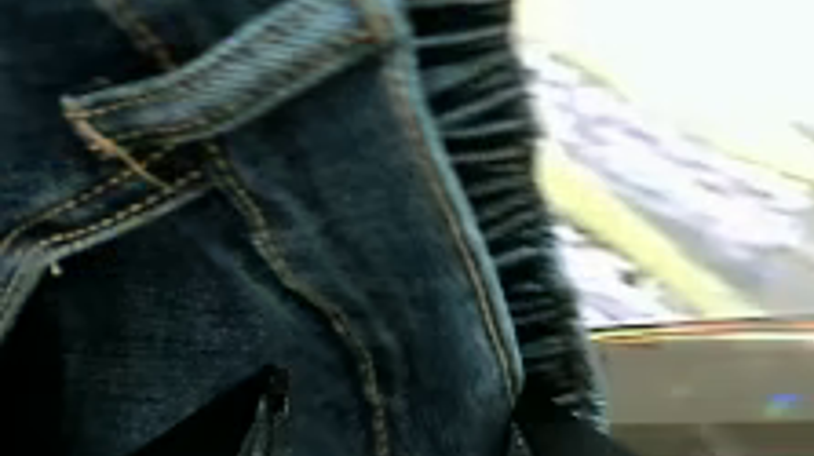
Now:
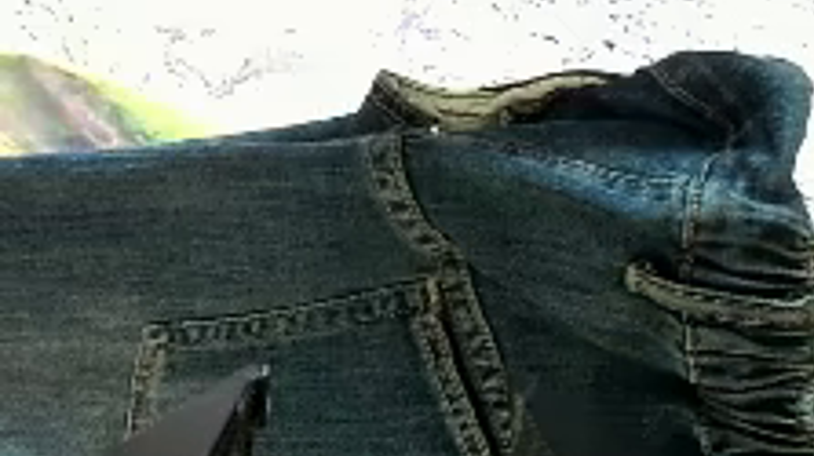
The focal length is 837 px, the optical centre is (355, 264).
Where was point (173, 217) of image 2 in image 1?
out of view
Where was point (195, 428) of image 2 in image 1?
on the gripper
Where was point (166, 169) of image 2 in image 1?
out of view
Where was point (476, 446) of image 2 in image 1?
out of view
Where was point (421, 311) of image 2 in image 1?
out of view
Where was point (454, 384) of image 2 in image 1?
out of view
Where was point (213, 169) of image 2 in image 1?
out of view
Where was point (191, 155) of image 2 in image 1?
out of view
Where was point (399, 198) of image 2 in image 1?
out of view
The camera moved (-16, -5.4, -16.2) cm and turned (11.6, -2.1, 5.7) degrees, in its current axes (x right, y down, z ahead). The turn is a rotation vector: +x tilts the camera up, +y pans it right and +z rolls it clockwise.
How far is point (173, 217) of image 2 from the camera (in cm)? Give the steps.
In image 1: out of view, so can't triangulate
Depth ≈ 33.1 cm
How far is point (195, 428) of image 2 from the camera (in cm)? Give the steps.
In image 1: it moves with the camera, so can't triangulate
Depth ≈ 13.3 cm
